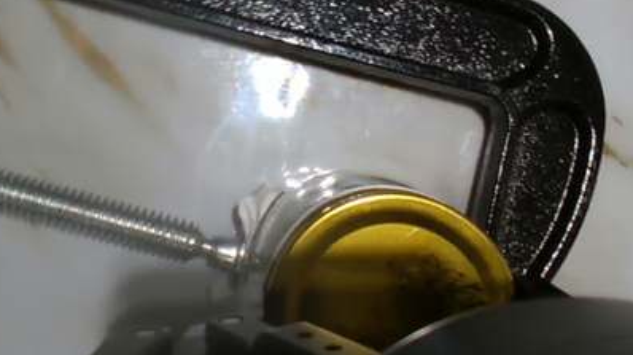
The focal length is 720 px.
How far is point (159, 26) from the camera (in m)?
0.289
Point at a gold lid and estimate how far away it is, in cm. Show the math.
Location: (392, 265)
Endpoints: (265, 312), (478, 229)
Span in pixels = √((478 - 265)² + (312 - 229)²) = 229 px
True span ≈ 6.5 cm
Depth = focal length × true span / span in pixels = 720 × 6.5 / 229 = 20.4 cm
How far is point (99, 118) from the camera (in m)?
0.286
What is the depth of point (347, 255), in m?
0.203
